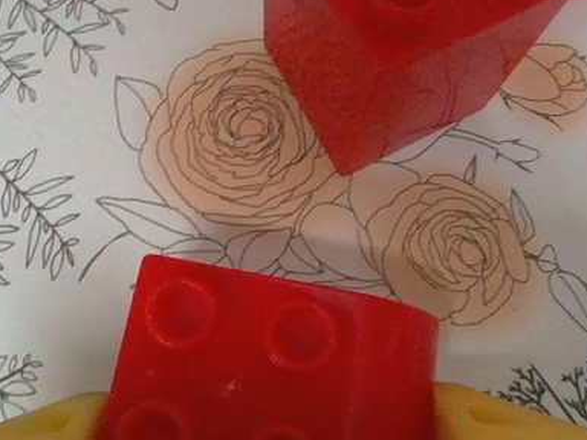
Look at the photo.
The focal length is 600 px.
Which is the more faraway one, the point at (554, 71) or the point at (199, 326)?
the point at (554, 71)
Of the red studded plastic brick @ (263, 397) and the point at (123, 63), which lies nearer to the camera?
the red studded plastic brick @ (263, 397)
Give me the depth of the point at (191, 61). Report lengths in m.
0.115 m
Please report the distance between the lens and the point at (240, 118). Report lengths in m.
0.112 m
